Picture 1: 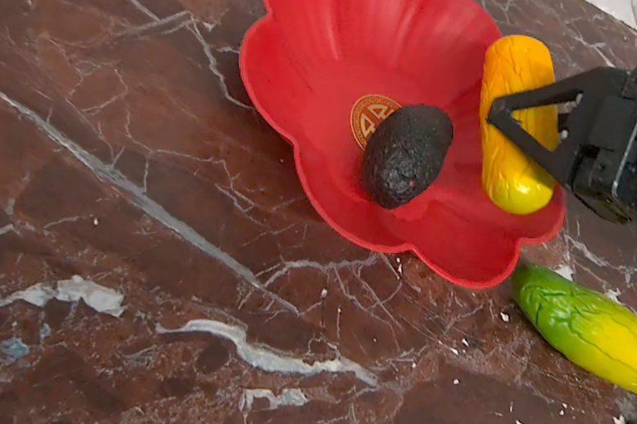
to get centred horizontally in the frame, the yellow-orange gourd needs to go left.
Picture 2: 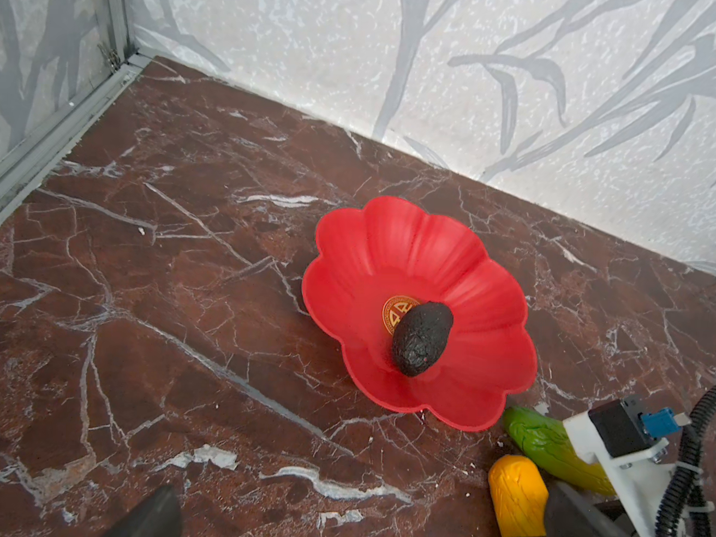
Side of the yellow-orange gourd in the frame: right.
